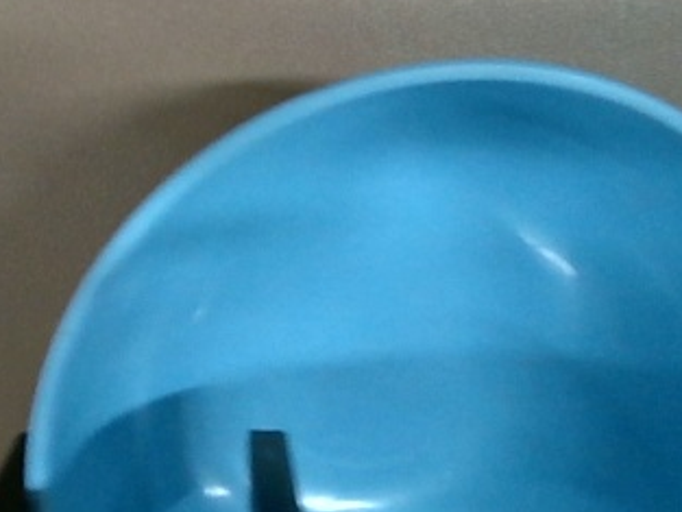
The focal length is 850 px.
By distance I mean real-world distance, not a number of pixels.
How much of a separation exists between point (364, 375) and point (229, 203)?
5.1 centimetres

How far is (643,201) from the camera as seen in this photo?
156mm

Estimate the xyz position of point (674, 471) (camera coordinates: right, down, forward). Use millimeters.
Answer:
(62, 40, 176)

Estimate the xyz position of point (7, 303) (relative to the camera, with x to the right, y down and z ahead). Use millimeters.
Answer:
(-71, 11, 173)

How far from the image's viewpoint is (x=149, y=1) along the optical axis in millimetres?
162

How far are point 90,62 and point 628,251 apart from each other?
110mm

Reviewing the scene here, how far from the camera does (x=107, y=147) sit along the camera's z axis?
0.169 metres

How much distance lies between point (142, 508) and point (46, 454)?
40 mm

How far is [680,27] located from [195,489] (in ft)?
0.462

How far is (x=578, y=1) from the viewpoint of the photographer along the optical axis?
0.181m

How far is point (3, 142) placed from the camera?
0.536 ft

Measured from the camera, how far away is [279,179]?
155mm

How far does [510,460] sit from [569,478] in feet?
0.038

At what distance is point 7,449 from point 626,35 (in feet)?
0.529

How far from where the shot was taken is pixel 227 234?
159mm

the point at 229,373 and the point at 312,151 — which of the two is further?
the point at 229,373

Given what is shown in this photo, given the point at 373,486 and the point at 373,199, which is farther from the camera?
the point at 373,486

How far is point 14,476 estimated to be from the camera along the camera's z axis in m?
0.140

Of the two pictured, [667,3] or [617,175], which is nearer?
[617,175]

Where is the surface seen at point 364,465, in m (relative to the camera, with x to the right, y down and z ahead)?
(0.004, 0.044, 0.188)

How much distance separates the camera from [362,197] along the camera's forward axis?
0.538 feet
